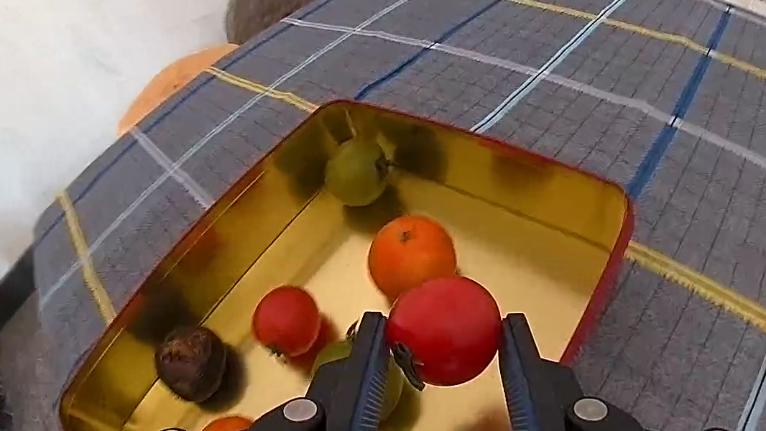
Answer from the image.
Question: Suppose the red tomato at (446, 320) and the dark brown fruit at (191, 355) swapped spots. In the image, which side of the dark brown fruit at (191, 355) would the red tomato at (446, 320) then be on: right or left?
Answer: left

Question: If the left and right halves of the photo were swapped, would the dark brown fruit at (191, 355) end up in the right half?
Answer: yes

